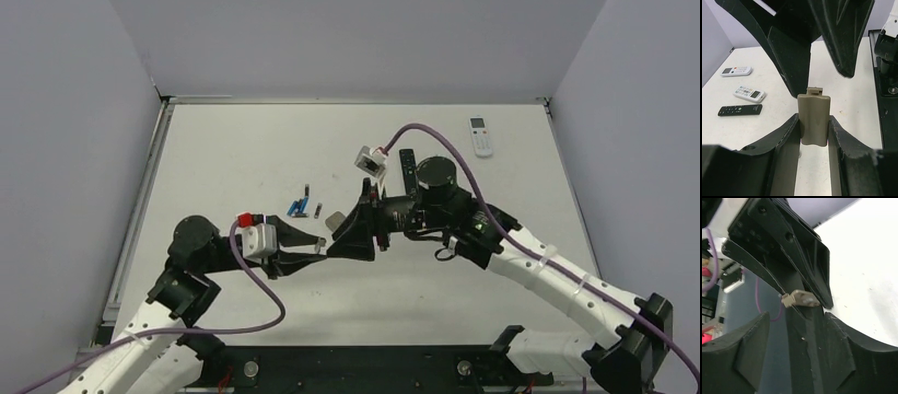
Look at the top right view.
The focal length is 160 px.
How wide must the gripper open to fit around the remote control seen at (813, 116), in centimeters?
2.4 centimeters
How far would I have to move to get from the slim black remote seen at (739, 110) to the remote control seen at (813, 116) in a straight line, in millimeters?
484 millimeters
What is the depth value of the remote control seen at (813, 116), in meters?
0.124 meters
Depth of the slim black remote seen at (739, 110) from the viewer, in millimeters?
531 millimeters
